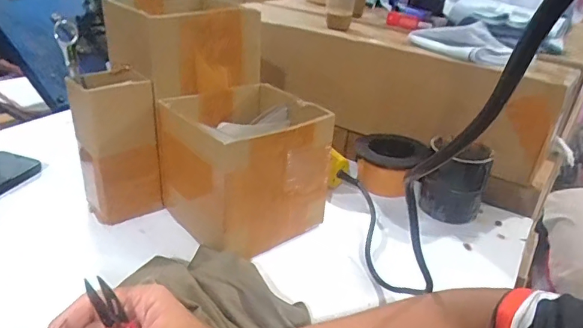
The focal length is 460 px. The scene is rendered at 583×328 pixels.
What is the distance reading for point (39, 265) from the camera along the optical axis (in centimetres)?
51.8

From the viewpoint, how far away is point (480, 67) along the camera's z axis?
66.3 centimetres

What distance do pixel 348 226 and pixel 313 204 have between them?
0.194 ft

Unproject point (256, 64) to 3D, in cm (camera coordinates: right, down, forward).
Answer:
(-4.8, -13.6, 62.6)

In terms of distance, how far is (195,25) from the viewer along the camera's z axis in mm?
538

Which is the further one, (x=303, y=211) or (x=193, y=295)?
(x=303, y=211)

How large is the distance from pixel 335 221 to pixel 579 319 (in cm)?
31.4

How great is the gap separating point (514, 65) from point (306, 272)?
1.474 ft

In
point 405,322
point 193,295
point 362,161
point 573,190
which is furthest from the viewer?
point 573,190

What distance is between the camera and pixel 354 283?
50.6cm

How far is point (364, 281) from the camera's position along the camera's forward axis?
0.506 metres

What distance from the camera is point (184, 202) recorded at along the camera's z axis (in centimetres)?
56.5

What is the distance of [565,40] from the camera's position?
0.763 meters

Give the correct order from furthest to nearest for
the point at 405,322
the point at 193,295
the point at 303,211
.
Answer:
the point at 303,211, the point at 193,295, the point at 405,322

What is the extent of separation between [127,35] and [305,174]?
0.271 m

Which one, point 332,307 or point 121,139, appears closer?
point 332,307

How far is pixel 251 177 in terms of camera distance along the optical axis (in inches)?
19.83

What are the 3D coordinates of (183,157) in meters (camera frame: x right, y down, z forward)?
(-0.121, -0.008, 0.516)

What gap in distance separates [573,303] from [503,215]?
28.7cm

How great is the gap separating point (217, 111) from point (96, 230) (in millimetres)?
209

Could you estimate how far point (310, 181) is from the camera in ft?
1.815

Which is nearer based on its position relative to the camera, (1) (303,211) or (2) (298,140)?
(2) (298,140)

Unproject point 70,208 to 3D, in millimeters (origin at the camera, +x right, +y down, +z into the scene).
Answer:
(-283, 56, 586)
